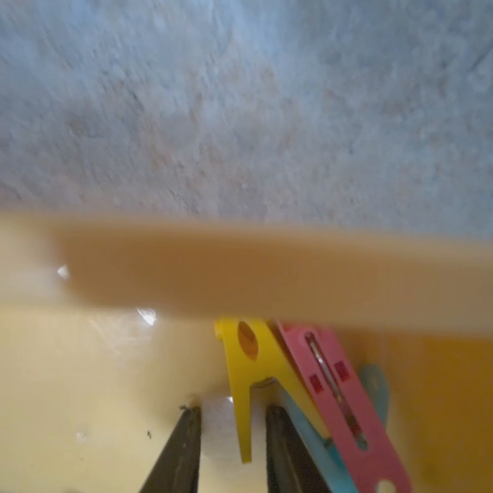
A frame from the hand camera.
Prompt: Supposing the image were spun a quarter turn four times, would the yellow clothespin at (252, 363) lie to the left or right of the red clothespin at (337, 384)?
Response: left

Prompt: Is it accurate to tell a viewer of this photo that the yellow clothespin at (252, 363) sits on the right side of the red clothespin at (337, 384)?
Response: no

